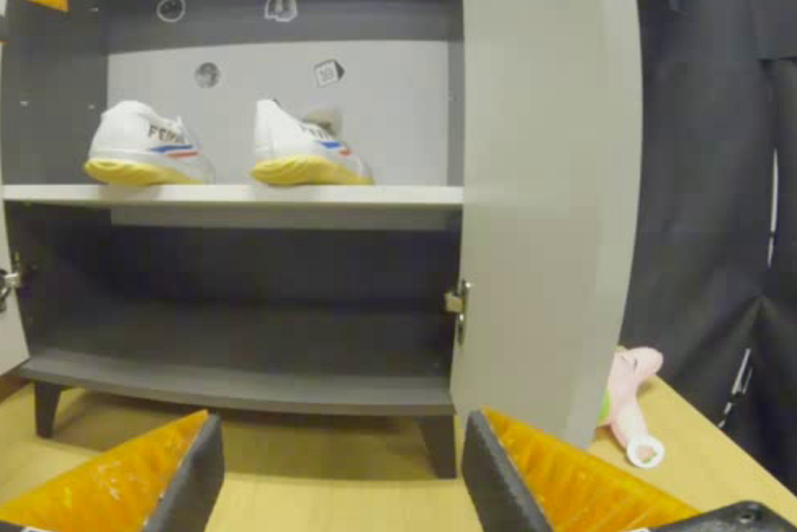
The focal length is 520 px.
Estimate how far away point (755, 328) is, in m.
0.89
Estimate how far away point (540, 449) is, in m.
0.11
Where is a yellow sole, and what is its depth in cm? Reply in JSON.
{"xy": [287, 171], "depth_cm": 42.9}
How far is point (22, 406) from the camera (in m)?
0.56
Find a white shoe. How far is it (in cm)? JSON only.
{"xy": [148, 151], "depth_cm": 42.9}
